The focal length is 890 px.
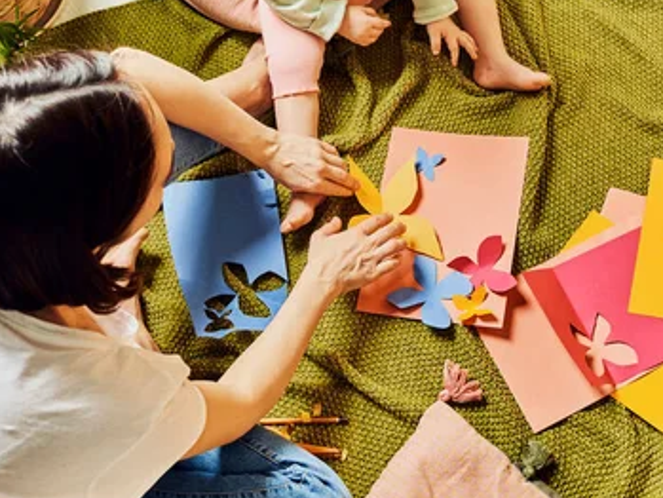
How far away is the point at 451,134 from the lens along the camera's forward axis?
4.23 ft

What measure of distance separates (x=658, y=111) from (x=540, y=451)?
0.53 metres

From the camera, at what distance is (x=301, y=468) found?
3.39 ft

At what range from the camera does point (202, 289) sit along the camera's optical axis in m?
1.23

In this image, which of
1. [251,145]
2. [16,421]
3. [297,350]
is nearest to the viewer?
[16,421]

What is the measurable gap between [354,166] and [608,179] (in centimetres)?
36

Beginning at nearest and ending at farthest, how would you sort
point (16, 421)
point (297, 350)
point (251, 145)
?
point (16, 421) < point (297, 350) < point (251, 145)

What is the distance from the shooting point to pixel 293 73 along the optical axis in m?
1.27

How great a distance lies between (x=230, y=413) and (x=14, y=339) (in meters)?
0.25

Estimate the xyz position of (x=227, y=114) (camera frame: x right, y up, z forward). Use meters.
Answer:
(-0.14, 0.18, 1.19)

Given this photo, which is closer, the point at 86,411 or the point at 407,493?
the point at 86,411

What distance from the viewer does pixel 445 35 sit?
1.32 meters

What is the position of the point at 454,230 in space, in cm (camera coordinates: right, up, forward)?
(17, 2, 122)

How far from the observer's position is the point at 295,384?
1174mm

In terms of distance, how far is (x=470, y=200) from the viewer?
4.07 feet

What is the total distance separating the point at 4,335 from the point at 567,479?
2.28 feet

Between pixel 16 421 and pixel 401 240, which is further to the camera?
pixel 401 240

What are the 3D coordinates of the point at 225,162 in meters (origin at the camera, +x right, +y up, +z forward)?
(-0.15, 0.12, 1.30)

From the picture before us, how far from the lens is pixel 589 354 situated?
114 centimetres

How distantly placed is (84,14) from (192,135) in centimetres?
34

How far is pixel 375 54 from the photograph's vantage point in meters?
1.36

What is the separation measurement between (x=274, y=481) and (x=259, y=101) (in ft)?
1.88

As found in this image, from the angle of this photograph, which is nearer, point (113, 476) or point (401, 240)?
point (113, 476)
